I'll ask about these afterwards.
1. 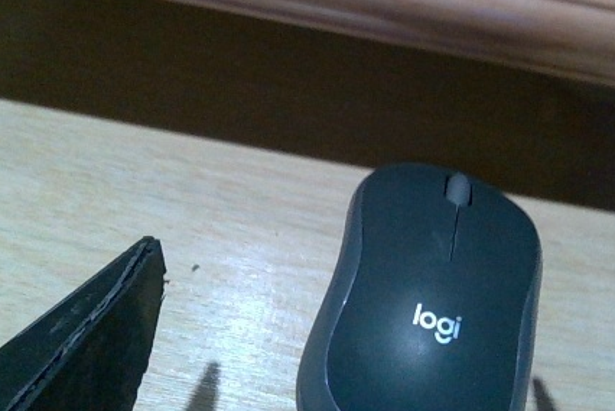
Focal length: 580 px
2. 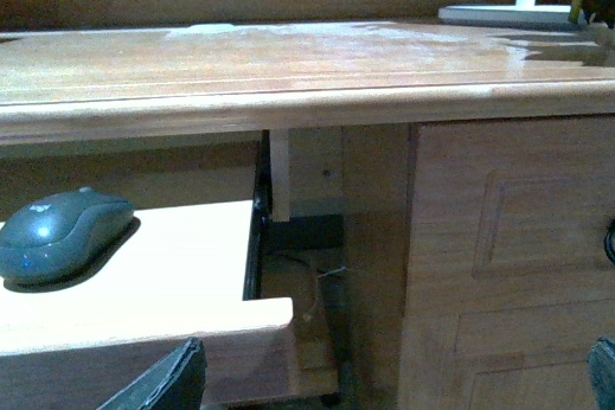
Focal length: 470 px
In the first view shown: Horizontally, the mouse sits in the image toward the right.
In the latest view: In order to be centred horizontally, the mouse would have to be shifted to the right.
